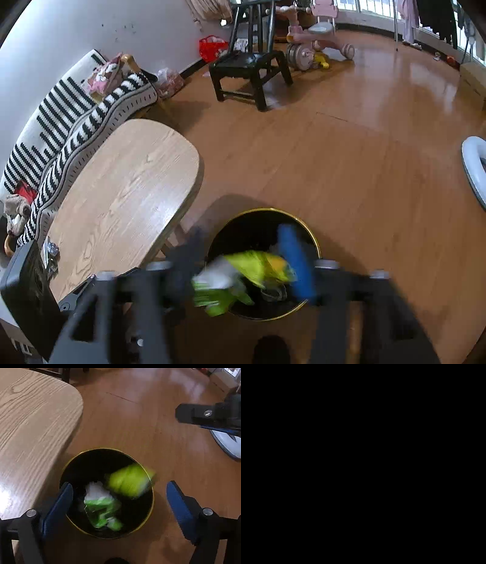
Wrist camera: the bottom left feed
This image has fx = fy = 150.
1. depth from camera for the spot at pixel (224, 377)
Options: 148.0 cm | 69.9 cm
148.0 cm
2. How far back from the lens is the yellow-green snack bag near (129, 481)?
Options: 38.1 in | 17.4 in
17.4 in
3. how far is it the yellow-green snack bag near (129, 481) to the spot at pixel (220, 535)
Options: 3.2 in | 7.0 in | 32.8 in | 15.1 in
15.1 in
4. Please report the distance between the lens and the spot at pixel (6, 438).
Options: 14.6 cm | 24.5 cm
14.6 cm
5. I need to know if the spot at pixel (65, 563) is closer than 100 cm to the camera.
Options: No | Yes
Yes
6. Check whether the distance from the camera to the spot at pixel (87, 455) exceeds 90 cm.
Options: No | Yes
No
